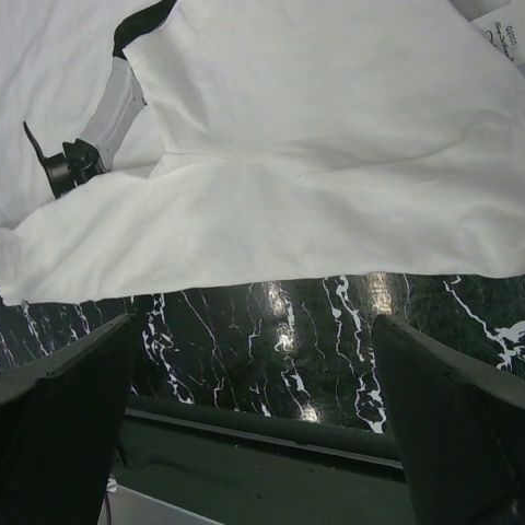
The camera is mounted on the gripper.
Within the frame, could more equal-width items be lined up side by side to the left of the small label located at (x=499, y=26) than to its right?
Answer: yes
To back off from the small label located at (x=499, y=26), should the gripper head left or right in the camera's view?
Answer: left
